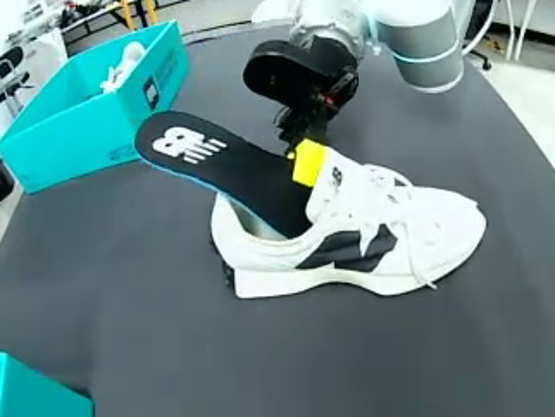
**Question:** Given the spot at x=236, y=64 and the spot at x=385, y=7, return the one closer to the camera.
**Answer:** the spot at x=385, y=7

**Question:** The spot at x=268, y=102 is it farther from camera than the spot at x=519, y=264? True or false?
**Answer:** true

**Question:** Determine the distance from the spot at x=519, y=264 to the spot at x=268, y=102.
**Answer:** approx. 19.5 inches

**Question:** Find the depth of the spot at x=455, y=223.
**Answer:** approx. 13.6 inches

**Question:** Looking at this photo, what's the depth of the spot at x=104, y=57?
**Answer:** approx. 31.4 inches

